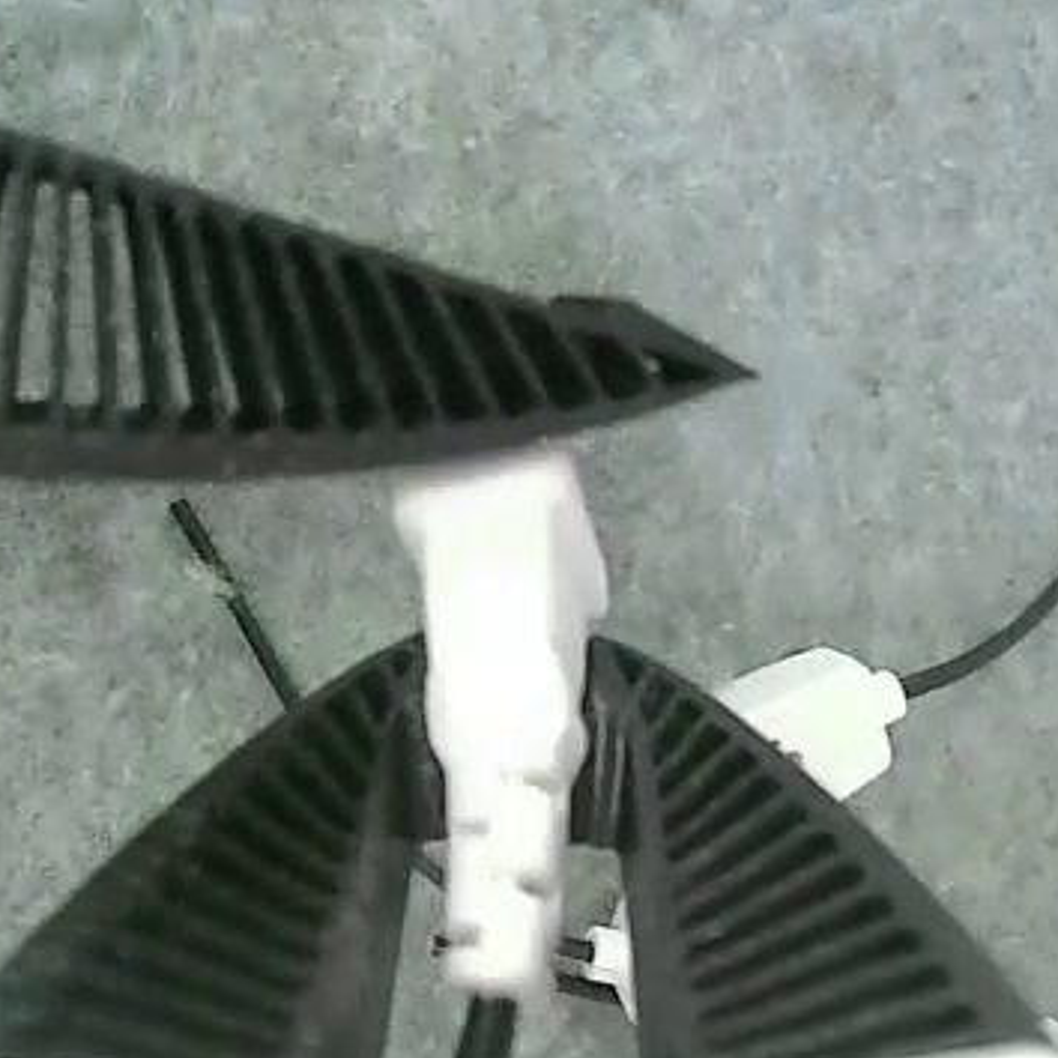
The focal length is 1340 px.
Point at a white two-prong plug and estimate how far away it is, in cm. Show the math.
Pixel: (497, 557)
Opposite edges: (491, 463), (546, 944)
Size in the image = √((546 - 491)² + (944 - 463)²) = 484 px
True size ≈ 3.8 cm
Distance from the camera = focal length · true size / size in the image = 1340 · 3.8 / 484 = 10.5 cm
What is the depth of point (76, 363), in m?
0.092
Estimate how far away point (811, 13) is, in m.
0.317
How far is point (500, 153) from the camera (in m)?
0.288
